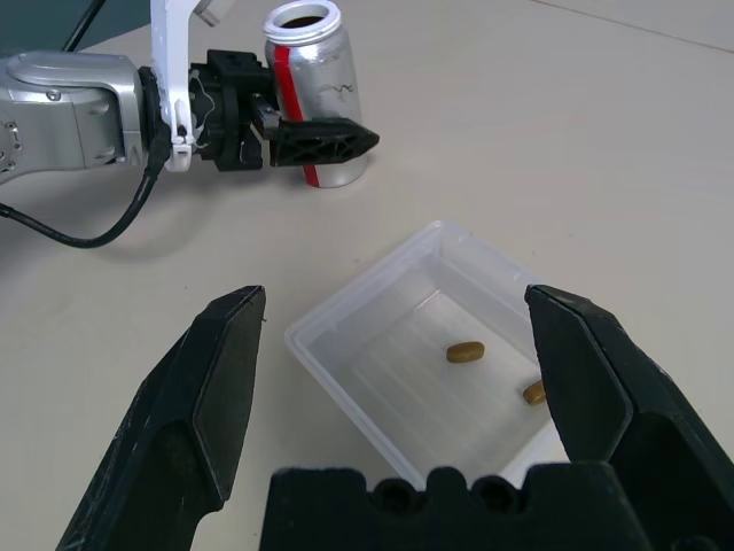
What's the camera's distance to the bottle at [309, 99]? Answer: Depth: 0.315 metres.
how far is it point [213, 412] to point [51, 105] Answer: Around 0.250 metres.
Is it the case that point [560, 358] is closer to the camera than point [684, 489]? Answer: no
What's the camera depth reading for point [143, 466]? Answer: I'd say 0.068 metres.
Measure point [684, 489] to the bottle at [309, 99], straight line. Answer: About 0.304 metres apart.
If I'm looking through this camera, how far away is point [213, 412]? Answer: The depth is 0.083 metres.
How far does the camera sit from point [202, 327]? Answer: 0.095 metres, roughly.
